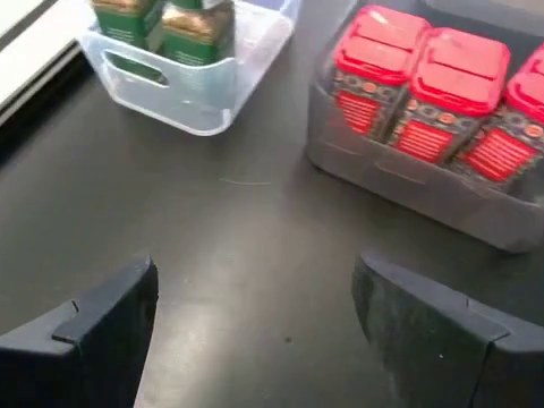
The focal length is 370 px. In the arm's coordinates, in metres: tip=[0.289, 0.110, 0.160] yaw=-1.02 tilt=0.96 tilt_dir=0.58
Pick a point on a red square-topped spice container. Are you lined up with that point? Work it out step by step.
Red square-topped spice container: at (381, 41)
Spot straight below the gripper: (246, 370)
Error right in the image ≈ 0.092 m
Error up in the image ≈ 0.173 m
Image right, in the arm's axes = (cos(yaw), sin(yaw)) = (cos(-1.02), sin(-1.02)) = (0.523, -0.852)
Image up, in the arm's axes = (-sin(yaw), cos(yaw)) = (0.852, 0.523)
Move = error right × image right + error up × image up = 0.092 × (0.523, -0.852) + 0.173 × (0.852, 0.523) = (0.196, 0.012) m
New position = tip + move = (0.289, 0.110) + (0.196, 0.012) = (0.485, 0.122) m
Distance to move = √(0.196² + 0.012²) = 0.196 m
Lined up (within 0.02 m)? 0.196 ≥ 0.02, so no
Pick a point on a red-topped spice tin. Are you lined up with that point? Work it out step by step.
Red-topped spice tin: at (532, 126)
Spot straight below the gripper: (246, 370)
Error right in the image ≈ 0.173 m
Error up in the image ≈ 0.115 m
Image right, in the arm's axes = (cos(yaw), sin(yaw)) = (cos(-1.02), sin(-1.02)) = (0.523, -0.852)
Image up, in the arm's axes = (-sin(yaw), cos(yaw)) = (0.852, 0.523)
Move = error right × image right + error up × image up = 0.173 × (0.523, -0.852) + 0.115 × (0.852, 0.523) = (0.188, -0.087) m
New position = tip + move = (0.289, 0.110) + (0.188, -0.087) = (0.477, 0.023) m
Distance to move = √(0.188² + (-0.087)²) = 0.207 m
Lined up (within 0.02 m)? 0.207 ≥ 0.02, so no
